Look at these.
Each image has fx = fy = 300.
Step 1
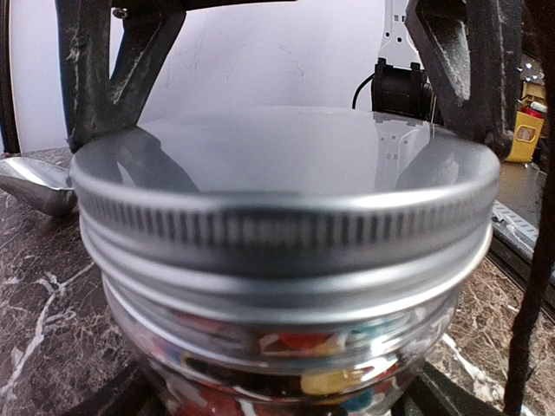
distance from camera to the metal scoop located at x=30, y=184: 20.0 centimeters
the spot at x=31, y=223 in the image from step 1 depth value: 22.6 centimeters
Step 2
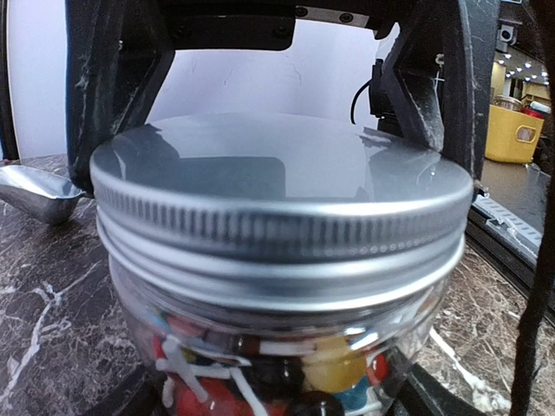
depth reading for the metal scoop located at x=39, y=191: 20.9 centimeters
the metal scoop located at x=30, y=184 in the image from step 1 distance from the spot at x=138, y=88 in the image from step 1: 21.1 centimeters
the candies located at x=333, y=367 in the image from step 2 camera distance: 4.8 centimeters
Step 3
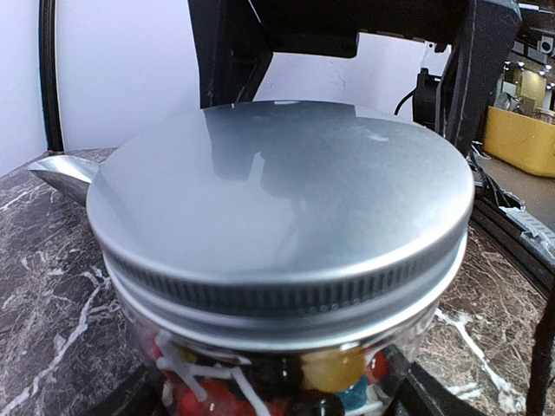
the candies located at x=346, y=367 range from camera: 4.4 centimeters
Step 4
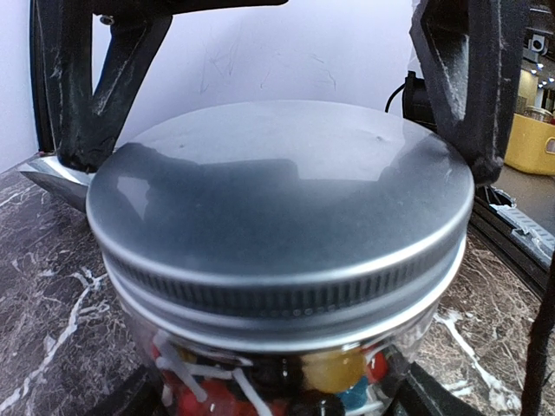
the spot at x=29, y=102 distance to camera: 49.7 centimeters
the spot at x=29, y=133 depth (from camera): 51.3 centimeters
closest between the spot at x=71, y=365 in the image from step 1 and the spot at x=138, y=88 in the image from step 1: The spot at x=138, y=88 in the image from step 1
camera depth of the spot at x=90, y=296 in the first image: 15.7 centimeters
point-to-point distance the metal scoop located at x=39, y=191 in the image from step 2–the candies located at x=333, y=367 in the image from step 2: 27.3 centimeters
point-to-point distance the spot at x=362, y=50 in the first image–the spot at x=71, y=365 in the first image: 67.8 centimeters
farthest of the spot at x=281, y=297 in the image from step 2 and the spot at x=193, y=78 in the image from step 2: The spot at x=193, y=78 in the image from step 2
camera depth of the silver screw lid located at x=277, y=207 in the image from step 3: 4.5 centimeters
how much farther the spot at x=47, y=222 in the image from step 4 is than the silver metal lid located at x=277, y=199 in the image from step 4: 20.3 centimeters
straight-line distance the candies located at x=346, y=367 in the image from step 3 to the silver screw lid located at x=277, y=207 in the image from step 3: 2.9 centimeters
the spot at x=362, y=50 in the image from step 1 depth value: 55.5 centimeters
